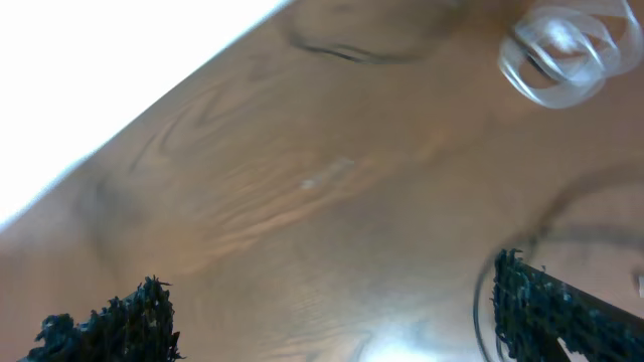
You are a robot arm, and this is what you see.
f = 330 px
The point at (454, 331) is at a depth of 387mm.
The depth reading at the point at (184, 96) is 626mm.
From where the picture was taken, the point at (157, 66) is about 584mm away.
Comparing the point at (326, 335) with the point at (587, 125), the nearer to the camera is the point at (587, 125).
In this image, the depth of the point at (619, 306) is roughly 327mm.
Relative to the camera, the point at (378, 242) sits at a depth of 437mm.
